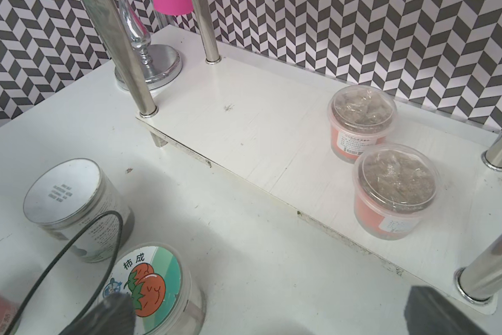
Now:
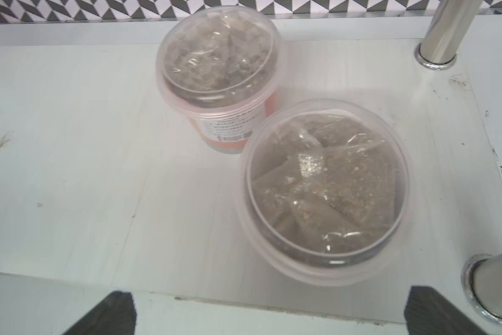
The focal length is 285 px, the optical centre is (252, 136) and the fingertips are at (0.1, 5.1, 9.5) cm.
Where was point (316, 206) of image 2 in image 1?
[389, 185]
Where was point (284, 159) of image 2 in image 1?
[380, 163]
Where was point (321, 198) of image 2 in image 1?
[392, 183]
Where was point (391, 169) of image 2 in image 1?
[431, 188]
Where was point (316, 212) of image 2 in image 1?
[388, 188]
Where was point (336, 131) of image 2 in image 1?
[410, 164]
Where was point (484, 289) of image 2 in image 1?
[464, 281]
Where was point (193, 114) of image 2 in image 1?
[339, 128]
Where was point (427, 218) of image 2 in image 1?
[448, 237]
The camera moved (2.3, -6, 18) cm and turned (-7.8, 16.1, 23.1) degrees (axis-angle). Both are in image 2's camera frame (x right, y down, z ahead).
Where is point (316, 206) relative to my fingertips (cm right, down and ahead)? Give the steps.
Same point in image 1: (389, 185)
Lens distortion: small
Corrected for the turn = (389, 185) rotated by (7.8, -16.1, -23.1) degrees = (302, 107)
Shift in y = 107 - 206 = -99 px
Pixels from centre = 107 - 136 = -29 px
Depth = (focal length * move down - pixels from centre * move ahead) / shift = (285 * (-6) - (-29) * 18) / (-99) = (-1710 - (-522)) / (-99) = -1188 / (-99) = 12.0 cm
Right of the camera ~ 2.7 cm
Down from the camera ~ 2.7 cm
Offset = (right, down, depth) - fingertips = (2.7, 2.7, 12.0) - (0.1, 5.1, 9.5) = (2.6, -2.4, 2.5) cm
Would the fingertips close on that exact spot? no
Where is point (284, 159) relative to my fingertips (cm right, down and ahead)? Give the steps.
Same point in image 1: (380, 163)
Lens distortion: small
Corrected for the turn = (380, 163) rotated by (7.8, -16.1, -23.1) degrees = (288, 91)
Shift in y = 91 - 159 = -68 px
Pixels from centre = 91 - 136 = -45 px
Depth = (focal length * move down - pixels from centre * move ahead) / shift = (285 * (-6) - (-45) * 18) / (-68) = (-1710 - (-810)) / (-68) = -900 / (-68) = 13.2 cm
Right of the camera = (x - centre x) * depth / focal length = (284 - 252) * 13.2 / 285 = 1.5 cm
Down from the camera = (y - centre y) * depth / focal length = (159 - 136) * 13.2 / 285 = 1.1 cm
Offset = (right, down, depth) - fingertips = (1.5, 1.1, 13.2) - (0.1, 5.1, 9.5) = (1.4, -4.0, 3.7) cm
Would the fingertips close on that exact spot? no
